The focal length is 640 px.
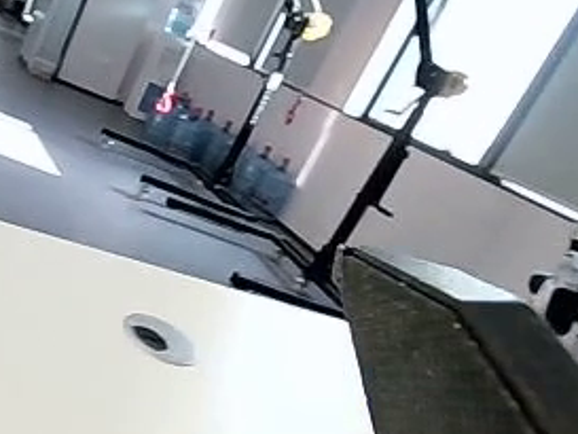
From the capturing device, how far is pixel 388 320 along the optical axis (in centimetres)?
8.8

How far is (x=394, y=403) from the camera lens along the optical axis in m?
0.09

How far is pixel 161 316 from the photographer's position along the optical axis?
0.50 metres

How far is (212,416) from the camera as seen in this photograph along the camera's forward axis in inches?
15.94

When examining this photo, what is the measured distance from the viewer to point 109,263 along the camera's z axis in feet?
1.74

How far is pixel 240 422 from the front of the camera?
41.6 centimetres

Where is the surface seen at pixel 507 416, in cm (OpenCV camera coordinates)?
(1.9, 1.8, 6.5)

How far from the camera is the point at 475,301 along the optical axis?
0.08 metres

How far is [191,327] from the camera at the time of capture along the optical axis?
1.653 feet

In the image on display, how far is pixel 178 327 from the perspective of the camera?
1.612 feet
